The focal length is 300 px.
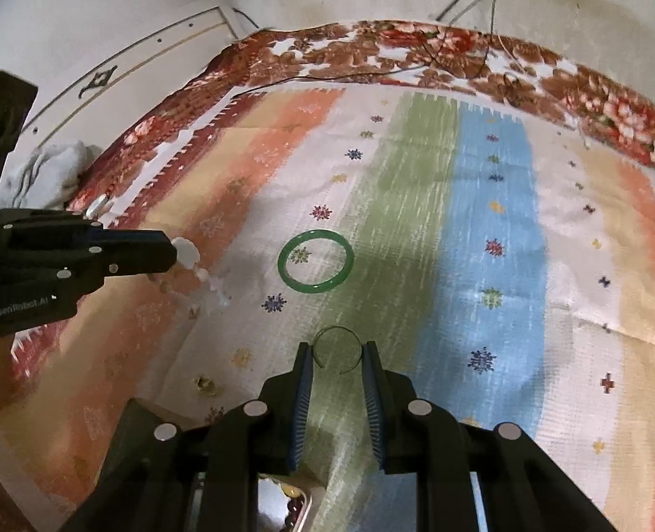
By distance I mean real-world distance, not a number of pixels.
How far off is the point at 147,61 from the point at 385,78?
75.4 centimetres

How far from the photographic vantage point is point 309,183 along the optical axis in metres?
0.362

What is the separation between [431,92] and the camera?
48.2 cm

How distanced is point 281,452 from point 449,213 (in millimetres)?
298

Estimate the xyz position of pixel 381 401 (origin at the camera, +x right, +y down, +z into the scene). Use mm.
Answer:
(16, 41, 82)

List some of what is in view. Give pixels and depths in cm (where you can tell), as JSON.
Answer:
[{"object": "thin wire ring", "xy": [337, 347]}, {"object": "mirrored lid", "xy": [285, 514], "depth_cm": 16.0}, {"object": "beads", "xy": [194, 264]}]

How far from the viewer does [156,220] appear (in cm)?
37.5

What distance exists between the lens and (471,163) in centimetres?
34.8

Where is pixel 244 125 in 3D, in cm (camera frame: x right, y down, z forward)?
(-15.7, -26.5, 49.8)

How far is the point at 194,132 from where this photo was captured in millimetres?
524

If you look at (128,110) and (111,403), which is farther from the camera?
(128,110)

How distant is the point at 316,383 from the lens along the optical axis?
222 mm

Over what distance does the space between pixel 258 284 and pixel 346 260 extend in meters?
0.089

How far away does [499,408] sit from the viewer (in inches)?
7.16

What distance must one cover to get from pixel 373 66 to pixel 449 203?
19.31 inches

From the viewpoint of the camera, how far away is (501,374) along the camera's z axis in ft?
0.650

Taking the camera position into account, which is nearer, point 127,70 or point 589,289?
point 589,289

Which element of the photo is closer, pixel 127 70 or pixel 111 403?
pixel 111 403
